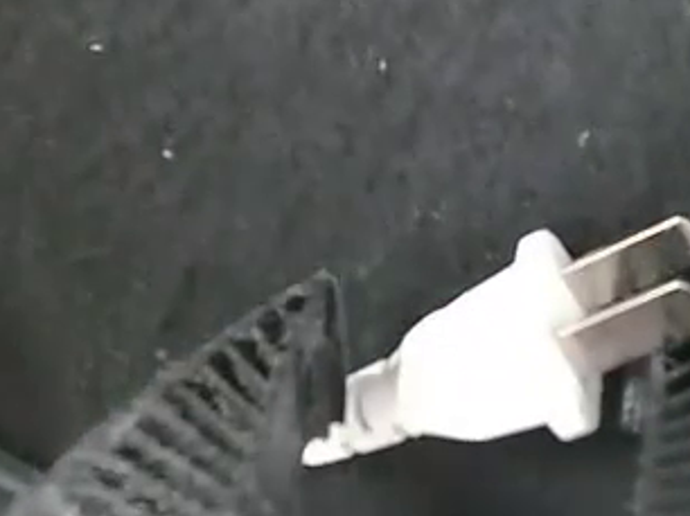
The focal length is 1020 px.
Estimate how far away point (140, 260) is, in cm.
13.5
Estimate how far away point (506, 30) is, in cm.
11.8
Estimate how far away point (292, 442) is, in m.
0.107
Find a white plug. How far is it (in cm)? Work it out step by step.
Location: (512, 357)
Edges: (462, 296), (575, 436)
Span in pixels = √((575 - 462)² + (436 - 296)²) = 180 px
Real span ≈ 2.0 cm
Distance from the camera = focal length × real span / span in pixels = 1020 × 2.0 / 180 = 11.3 cm
